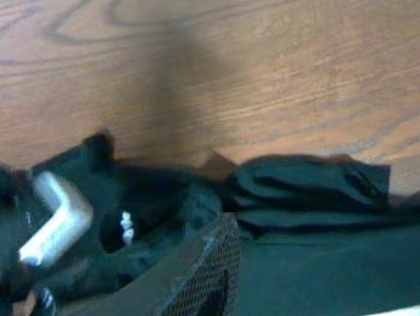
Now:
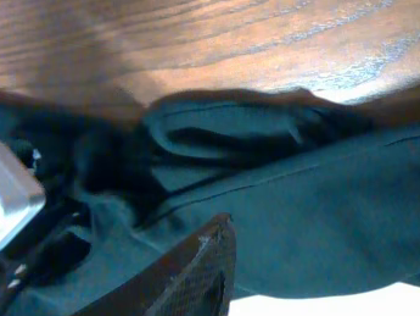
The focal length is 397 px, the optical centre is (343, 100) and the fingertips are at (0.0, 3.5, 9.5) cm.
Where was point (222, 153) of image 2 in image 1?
[288, 194]
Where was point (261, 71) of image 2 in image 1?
[302, 144]
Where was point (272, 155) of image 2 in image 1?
[322, 197]
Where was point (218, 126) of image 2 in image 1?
[287, 178]
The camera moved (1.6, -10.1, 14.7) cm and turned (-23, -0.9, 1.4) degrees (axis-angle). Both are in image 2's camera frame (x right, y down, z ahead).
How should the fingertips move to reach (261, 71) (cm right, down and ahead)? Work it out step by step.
Same point in image 1: (302, 144)
Lens distortion: small
Without the rotation = (302, 144) rotated by (23, 0.9, -1.4) degrees = (306, -18)
Shift in y = -18 - 71 = -89 px
Pixels from centre = -18 - 100 = -118 px
Depth = (focal length * move down - pixels from centre * move ahead) / shift = (397 * (-10.1) - (-118) * 14.7) / (-89) = (-4009.7 - (-1734.6)) / (-89) = -2275.1 / (-89) = 25.6 cm
Right of the camera = (x - centre x) * depth / focal length = (261 - 343) * 25.6 / 397 = -5.3 cm
Down from the camera = (y - centre y) * depth / focal length = (71 - 100) * 25.6 / 397 = -1.9 cm
Offset = (right, down, depth) - fingertips = (-5.3, -1.9, 25.6) - (0.0, 3.5, 9.5) = (-5.3, -5.4, 16.1) cm
Between the fingers? no
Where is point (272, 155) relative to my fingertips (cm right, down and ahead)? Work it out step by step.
Same point in image 1: (322, 197)
Lens distortion: small
Without the rotation = (322, 197) rotated by (23, 0.9, -1.4) degrees = (329, 36)
Shift in y = 36 - 155 = -119 px
Pixels from centre = 36 - 100 = -64 px
Depth = (focal length * move down - pixels from centre * move ahead) / shift = (397 * (-10.1) - (-64) * 14.7) / (-119) = (-4009.7 - (-940.8)) / (-119) = -3068.9 / (-119) = 25.8 cm
Right of the camera = (x - centre x) * depth / focal length = (272 - 343) * 25.8 / 397 = -4.6 cm
Down from the camera = (y - centre y) * depth / focal length = (155 - 100) * 25.8 / 397 = 3.6 cm
Offset = (right, down, depth) - fingertips = (-4.6, 3.6, 25.8) - (0.0, 3.5, 9.5) = (-4.6, 0.1, 16.3) cm
Between the fingers? no
